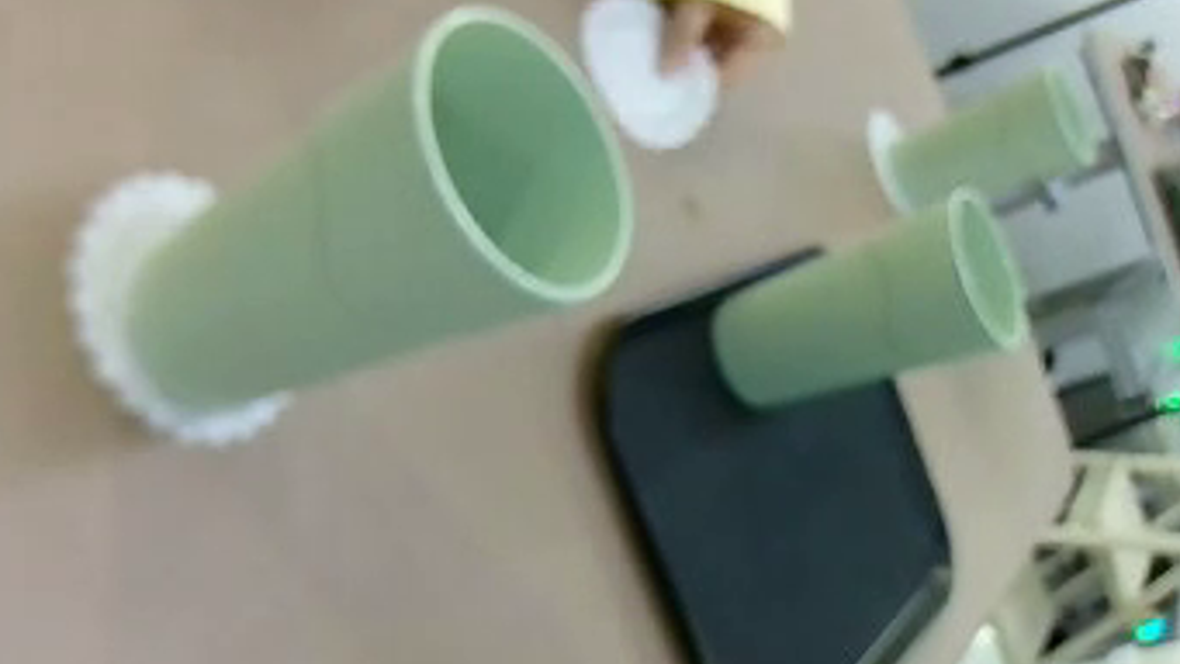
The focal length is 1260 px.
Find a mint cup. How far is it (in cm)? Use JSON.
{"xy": [510, 167], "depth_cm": 38.8}
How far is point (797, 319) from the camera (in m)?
0.67
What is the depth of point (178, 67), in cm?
44.2
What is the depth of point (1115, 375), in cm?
247.5
